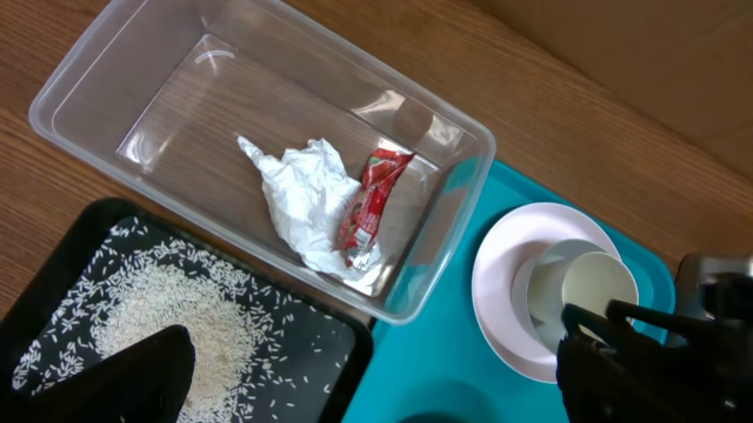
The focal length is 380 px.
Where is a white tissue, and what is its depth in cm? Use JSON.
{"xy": [310, 188], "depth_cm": 34.7}
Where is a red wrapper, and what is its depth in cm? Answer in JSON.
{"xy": [388, 162], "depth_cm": 39.5}
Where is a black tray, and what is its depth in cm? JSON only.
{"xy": [25, 323], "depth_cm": 31.5}
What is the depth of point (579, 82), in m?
0.484
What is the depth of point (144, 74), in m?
0.342
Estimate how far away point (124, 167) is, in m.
0.355
